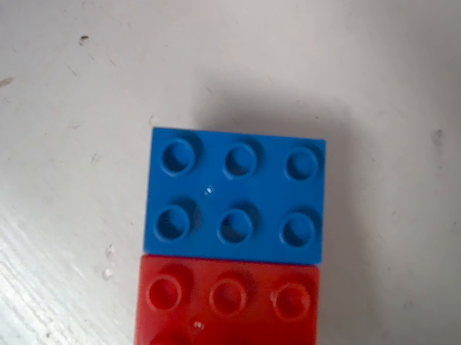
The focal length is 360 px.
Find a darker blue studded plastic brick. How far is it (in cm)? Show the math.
Location: (234, 187)
Edge pixels: (148, 190), (323, 203)
Size in pixels = √((323 − 148)² + (203 − 190)²) = 175 px
Real size ≈ 4.2 cm
Distance from the camera = focal length × real size ÷ size in pixels = 360 × 4.2 ÷ 175 = 8.6 cm
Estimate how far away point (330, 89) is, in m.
0.12
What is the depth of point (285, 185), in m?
0.09
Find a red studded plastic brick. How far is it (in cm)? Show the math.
Location: (227, 316)
Edge pixels: (137, 320), (316, 333)
Size in pixels = √((316 − 137)² + (333 − 320)²) = 179 px
Real size ≈ 4.2 cm
Distance from the camera = focal length × real size ÷ size in pixels = 360 × 4.2 ÷ 179 = 8.4 cm
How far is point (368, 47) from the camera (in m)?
0.12
